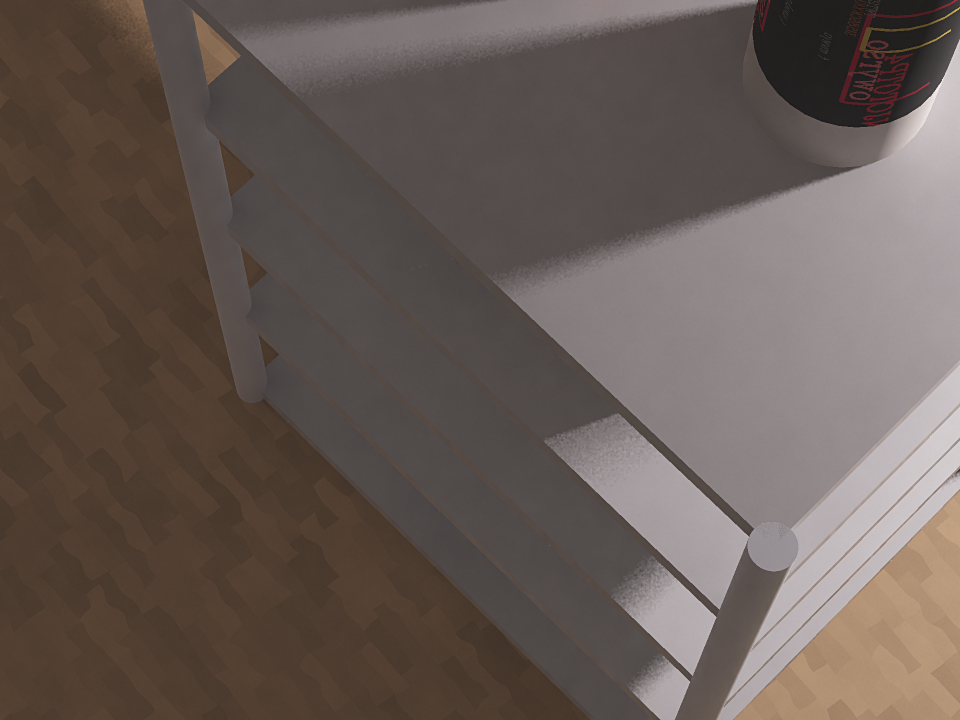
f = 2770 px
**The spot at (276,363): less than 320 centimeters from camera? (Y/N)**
Y.

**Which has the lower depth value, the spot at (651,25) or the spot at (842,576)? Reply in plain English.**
For the spot at (651,25) versus the spot at (842,576), closer to the camera is the spot at (651,25).

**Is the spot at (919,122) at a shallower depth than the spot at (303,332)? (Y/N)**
Y.

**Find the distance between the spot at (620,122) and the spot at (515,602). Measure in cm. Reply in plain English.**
Measured point to point, the spot at (620,122) and the spot at (515,602) are 55 centimeters apart.

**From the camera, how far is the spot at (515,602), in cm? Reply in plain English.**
The spot at (515,602) has a depth from the camera of 158 centimeters.

